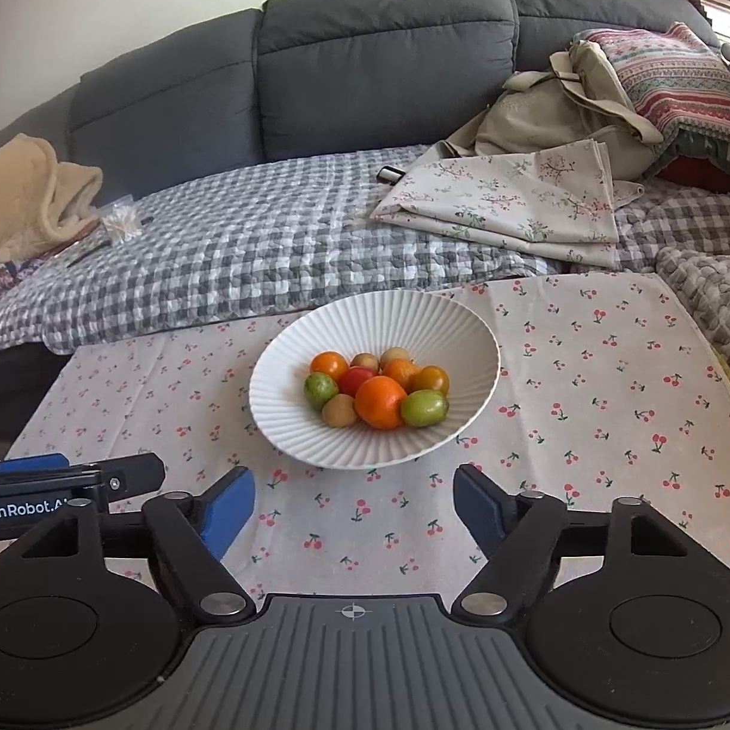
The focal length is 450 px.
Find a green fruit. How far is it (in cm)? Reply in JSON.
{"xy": [425, 407], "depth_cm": 32.2}
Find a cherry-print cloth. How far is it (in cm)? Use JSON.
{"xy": [614, 400], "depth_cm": 33.3}
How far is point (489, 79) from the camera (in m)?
0.735
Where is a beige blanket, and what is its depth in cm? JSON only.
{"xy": [37, 208], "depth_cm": 87.0}
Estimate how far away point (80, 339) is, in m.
0.595
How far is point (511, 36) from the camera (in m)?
0.708
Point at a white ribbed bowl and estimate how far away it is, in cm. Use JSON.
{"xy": [438, 329], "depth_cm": 41.4}
